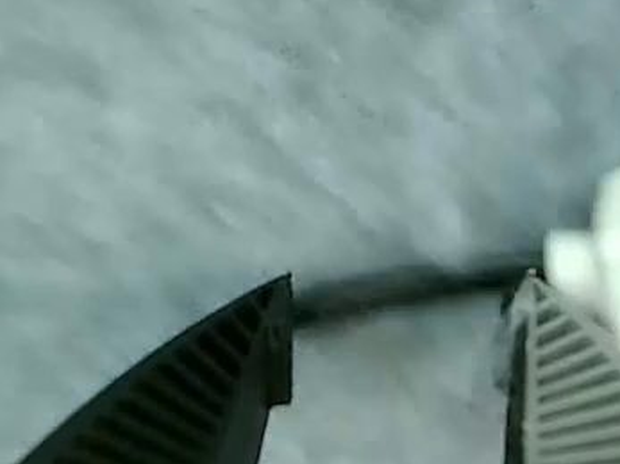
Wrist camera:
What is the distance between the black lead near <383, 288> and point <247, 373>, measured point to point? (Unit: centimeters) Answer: about 2.4 centimeters
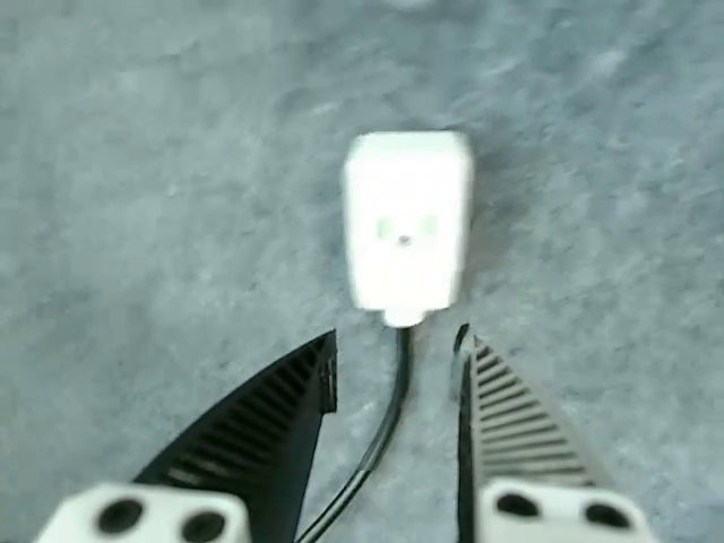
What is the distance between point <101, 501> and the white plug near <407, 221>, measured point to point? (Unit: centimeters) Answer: about 8.8 centimeters
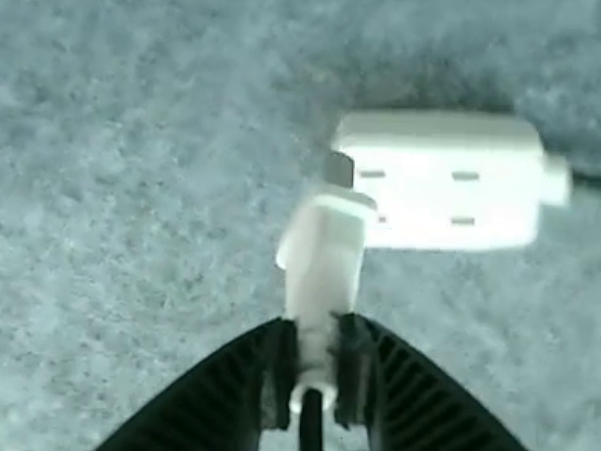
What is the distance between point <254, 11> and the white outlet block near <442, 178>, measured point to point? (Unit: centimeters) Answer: about 6.1 centimeters
